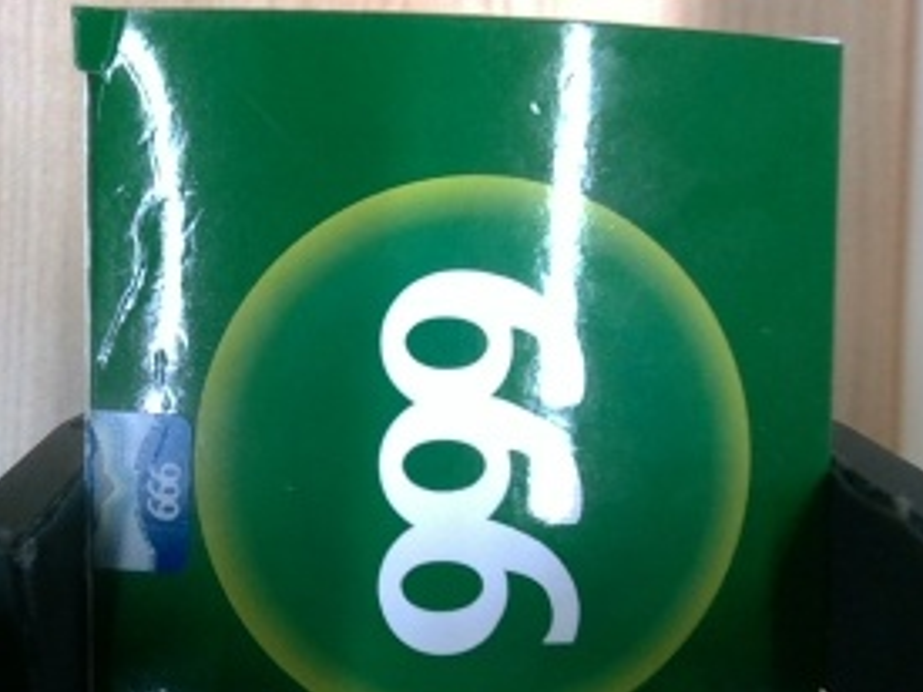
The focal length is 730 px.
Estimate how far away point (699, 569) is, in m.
0.08
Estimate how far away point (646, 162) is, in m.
0.07
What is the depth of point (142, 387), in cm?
7.5
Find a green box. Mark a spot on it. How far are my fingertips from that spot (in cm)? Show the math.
Where the fingertips would meet: pixel (438, 441), depth ≈ 11.2 cm
Green box: pixel (464, 226), depth ≈ 7.5 cm
Forward = object depth - fingertip depth = 7.5 - 11.2 = -3.7 cm
Right of the fingertips ≈ 0.0 cm
Down from the fingertips ≈ -2.4 cm
Straight-line distance = √(forward² + right² + down²) = √((-3.7)² + 0.0² + (-2.4)²) = 4.4 cm
